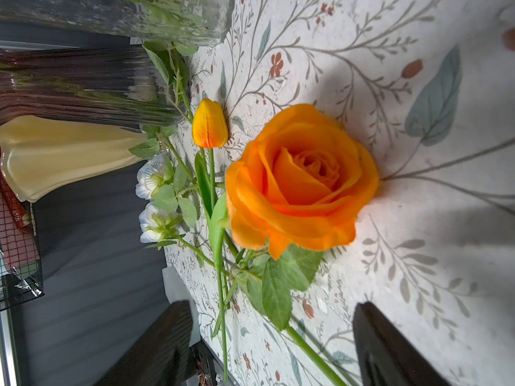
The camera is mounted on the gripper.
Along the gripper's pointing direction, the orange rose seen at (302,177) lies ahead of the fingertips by 1.2 inches.
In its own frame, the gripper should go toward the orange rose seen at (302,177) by 0.4 inches right and 1.6 inches up.
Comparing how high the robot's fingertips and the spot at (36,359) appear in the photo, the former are higher.
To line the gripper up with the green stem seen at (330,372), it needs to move 1.4 inches right.
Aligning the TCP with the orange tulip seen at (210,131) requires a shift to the left.
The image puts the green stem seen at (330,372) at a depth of 6.5 inches.
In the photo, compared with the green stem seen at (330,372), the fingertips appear higher.
